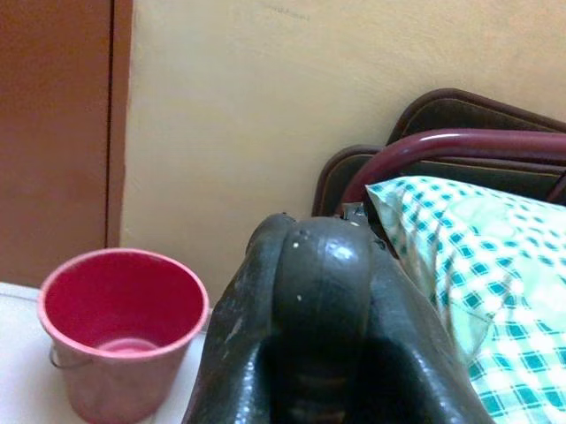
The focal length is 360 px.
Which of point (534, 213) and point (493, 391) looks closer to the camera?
point (493, 391)

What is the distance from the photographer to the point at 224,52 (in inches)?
25.44

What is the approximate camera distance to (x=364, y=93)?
2.226 feet

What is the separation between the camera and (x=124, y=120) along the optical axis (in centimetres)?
71.7

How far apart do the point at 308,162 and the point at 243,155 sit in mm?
134

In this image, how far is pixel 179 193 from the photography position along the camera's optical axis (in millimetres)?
796

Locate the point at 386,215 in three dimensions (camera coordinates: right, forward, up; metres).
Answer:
(0.164, 0.573, -0.015)

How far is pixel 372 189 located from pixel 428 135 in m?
0.130

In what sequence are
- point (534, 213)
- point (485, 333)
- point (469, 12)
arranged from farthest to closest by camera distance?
point (469, 12), point (534, 213), point (485, 333)

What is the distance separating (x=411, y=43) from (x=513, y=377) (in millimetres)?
548

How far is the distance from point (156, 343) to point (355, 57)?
75.9cm

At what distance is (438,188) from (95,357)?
0.612 metres

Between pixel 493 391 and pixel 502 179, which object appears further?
pixel 502 179

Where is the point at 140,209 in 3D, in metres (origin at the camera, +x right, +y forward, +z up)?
(-0.329, 0.821, -0.007)

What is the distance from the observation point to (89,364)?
2.015 feet

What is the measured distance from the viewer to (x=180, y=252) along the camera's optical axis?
874 mm

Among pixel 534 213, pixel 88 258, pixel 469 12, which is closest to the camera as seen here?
pixel 534 213

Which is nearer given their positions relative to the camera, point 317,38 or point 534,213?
point 534,213

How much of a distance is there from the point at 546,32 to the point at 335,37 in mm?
369

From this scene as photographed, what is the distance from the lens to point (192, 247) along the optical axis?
34.13 inches

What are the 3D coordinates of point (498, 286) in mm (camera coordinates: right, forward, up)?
(223, 373, -83)

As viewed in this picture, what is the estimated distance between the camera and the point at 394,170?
61.6cm

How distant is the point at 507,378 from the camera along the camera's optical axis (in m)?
0.300
